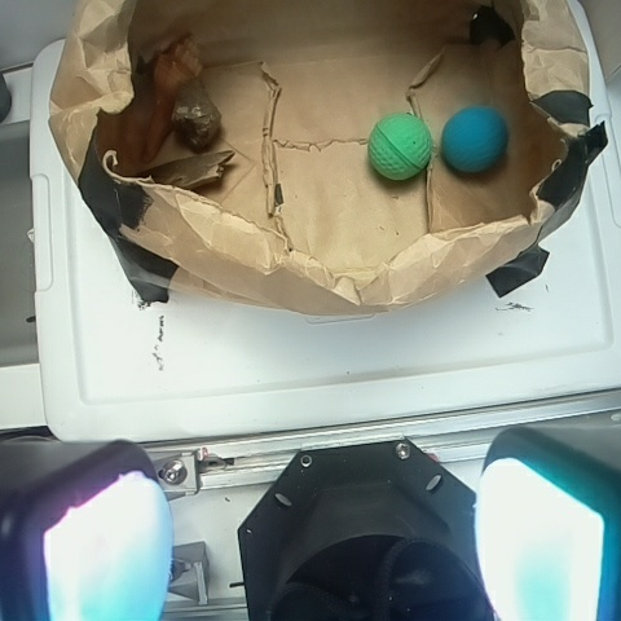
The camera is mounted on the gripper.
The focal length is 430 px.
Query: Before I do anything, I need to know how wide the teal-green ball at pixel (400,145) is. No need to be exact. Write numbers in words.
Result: Four centimetres.
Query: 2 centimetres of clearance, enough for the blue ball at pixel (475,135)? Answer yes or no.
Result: No.
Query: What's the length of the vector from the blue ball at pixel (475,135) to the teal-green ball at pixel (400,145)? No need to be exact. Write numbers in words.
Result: Five centimetres.
